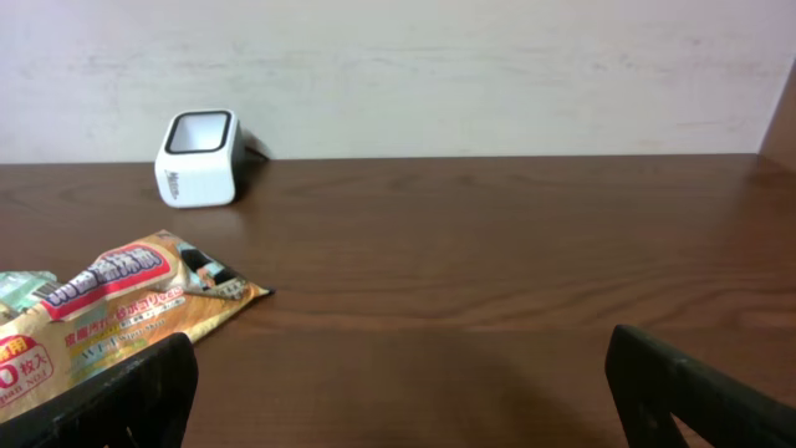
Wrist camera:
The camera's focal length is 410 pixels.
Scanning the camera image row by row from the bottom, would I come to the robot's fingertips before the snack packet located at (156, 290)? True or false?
True
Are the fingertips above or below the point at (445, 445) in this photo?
Above
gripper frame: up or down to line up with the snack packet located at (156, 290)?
down
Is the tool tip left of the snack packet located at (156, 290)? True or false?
False
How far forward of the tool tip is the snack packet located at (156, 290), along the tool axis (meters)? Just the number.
0.174
